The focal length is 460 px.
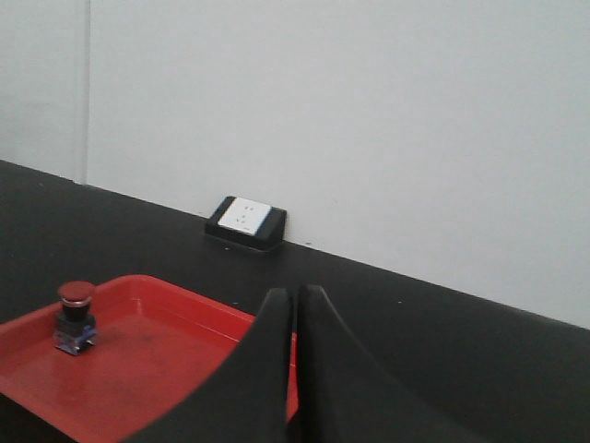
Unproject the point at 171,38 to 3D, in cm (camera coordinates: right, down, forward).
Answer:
(-26.5, -36.5, 99.6)

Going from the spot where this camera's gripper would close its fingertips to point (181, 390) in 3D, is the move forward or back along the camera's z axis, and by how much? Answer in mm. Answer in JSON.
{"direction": "forward", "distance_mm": 370}

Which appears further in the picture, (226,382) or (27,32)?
(27,32)

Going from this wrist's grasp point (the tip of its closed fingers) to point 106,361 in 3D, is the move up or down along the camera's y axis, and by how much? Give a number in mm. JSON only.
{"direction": "down", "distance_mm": 145}

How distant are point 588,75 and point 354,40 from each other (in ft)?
1.266

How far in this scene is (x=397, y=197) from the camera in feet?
2.863

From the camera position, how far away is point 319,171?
3.034 feet

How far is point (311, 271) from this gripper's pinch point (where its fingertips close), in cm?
73.6

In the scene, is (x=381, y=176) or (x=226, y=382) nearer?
(x=226, y=382)

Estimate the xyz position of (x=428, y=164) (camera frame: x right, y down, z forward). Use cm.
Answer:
(24.6, -7.6, 83.9)

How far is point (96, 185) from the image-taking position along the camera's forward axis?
1173 mm

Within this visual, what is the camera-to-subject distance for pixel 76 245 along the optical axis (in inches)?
32.12

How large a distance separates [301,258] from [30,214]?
55.1 centimetres

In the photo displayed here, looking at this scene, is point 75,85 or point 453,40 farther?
point 75,85

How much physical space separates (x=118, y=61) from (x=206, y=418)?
1.136 meters

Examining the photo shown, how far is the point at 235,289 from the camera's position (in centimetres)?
73.8

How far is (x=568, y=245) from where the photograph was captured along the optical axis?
2.549 feet

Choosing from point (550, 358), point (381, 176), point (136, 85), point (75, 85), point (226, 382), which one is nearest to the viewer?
point (226, 382)

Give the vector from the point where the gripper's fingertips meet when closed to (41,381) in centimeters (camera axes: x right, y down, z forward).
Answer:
(-25.9, 15.0, 35.3)

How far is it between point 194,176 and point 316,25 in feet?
1.402

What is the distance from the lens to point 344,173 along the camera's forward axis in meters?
0.905

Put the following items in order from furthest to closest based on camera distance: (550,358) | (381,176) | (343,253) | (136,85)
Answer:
(136,85) → (343,253) → (381,176) → (550,358)

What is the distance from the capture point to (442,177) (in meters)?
0.834

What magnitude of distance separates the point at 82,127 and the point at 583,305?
1146mm

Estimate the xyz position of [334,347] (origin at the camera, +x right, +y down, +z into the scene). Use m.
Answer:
(0.008, 0.027, 0.087)

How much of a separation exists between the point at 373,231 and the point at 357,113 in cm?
23.1

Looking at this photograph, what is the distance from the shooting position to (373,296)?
0.787 meters
